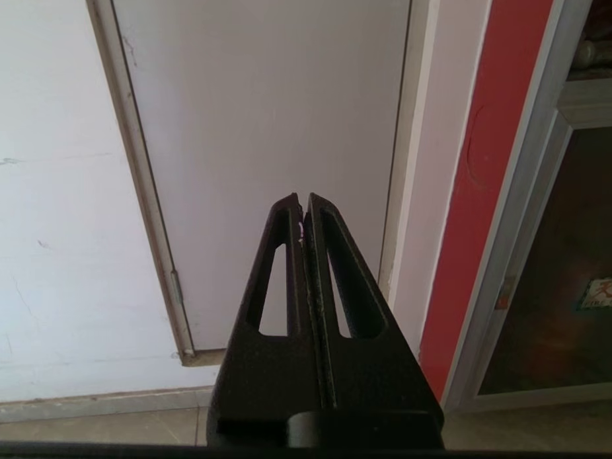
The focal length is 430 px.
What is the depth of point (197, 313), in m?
1.128
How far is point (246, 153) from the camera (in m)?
0.878
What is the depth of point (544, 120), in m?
0.623
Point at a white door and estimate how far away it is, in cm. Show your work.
Pixel: (264, 115)
Opposite edges: (152, 166), (391, 166)
Apparent span = 391 − 152 = 239 px
Physical span ≈ 49.5 cm
Distance from the camera = focal length × physical span / apparent span = 430 × 49.5 / 239 = 89.1 cm
